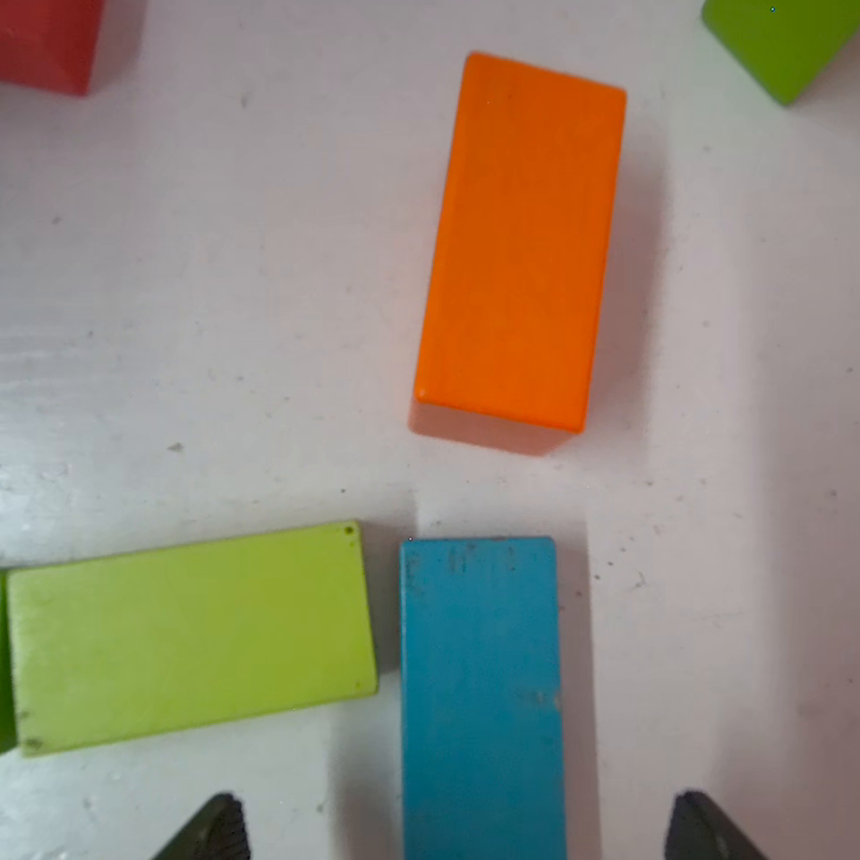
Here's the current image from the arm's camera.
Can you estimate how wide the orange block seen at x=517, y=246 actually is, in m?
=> In reality, the orange block seen at x=517, y=246 is 0.029 metres wide.
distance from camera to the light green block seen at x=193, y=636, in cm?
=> The distance from the camera to the light green block seen at x=193, y=636 is 10.4 centimetres.
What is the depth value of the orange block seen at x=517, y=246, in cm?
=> The estimated depth of the orange block seen at x=517, y=246 from the camera is 10.2 centimetres.
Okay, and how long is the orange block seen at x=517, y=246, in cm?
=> The overall length of the orange block seen at x=517, y=246 works out to 5.8 centimetres.
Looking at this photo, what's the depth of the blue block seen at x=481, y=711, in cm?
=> From where the picture was taken, the blue block seen at x=481, y=711 is about 10.9 centimetres away.
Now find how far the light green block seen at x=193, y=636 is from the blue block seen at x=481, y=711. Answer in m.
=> Between the blue block seen at x=481, y=711 and the light green block seen at x=193, y=636, the distance is 0.052 metres.
